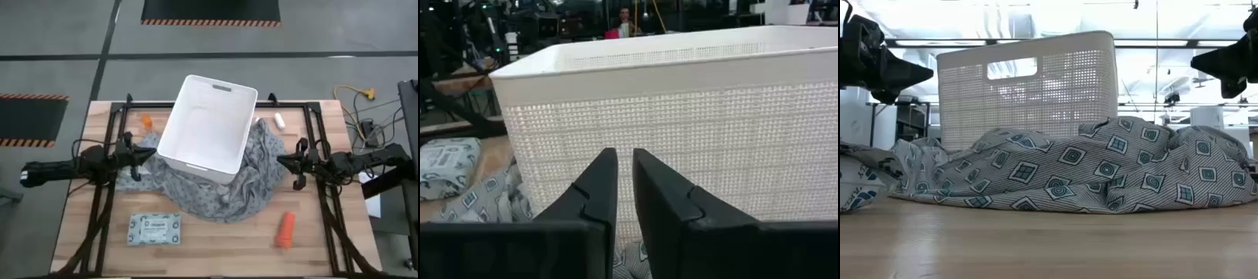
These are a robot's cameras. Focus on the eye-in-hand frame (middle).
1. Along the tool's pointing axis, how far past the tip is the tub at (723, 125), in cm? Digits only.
12.3
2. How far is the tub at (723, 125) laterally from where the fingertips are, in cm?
right 8.6
